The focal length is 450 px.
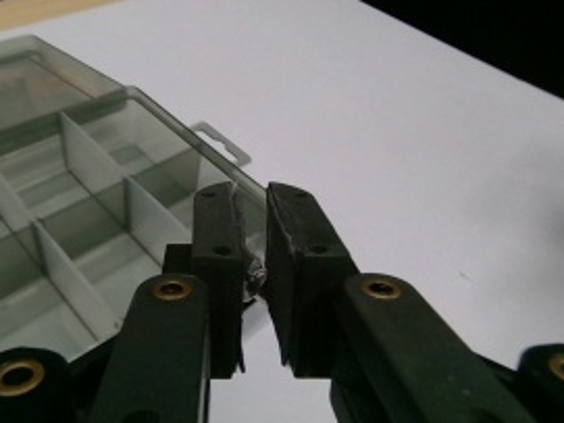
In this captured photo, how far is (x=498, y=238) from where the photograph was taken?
30.7 centimetres

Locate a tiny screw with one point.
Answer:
(254, 280)

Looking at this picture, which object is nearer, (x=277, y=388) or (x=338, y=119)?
(x=277, y=388)

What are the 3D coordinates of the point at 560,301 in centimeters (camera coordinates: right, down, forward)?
(15.9, 5.2, 28.1)

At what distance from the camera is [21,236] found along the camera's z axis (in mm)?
178

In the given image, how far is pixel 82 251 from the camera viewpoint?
0.713ft

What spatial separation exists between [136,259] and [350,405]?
186 mm

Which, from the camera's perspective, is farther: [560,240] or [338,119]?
[338,119]

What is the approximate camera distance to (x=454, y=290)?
267 millimetres

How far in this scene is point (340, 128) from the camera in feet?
1.16

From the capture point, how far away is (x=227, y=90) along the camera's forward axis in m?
0.35

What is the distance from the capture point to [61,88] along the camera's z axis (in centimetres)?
29.8

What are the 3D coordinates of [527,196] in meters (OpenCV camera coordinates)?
(0.171, -0.010, 0.345)

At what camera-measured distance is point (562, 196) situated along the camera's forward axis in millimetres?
354

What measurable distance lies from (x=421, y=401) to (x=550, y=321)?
0.27 meters

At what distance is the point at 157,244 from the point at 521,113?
357 mm

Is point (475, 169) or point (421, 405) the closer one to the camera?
point (421, 405)

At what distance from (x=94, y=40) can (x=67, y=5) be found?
9.6cm
